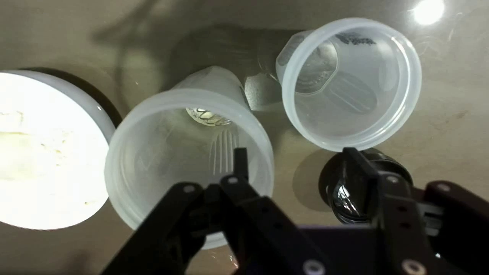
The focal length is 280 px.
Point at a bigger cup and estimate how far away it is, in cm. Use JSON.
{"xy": [348, 66], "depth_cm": 28.5}
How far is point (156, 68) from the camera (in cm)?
30.3
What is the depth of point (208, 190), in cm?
12.6
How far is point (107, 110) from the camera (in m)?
0.318
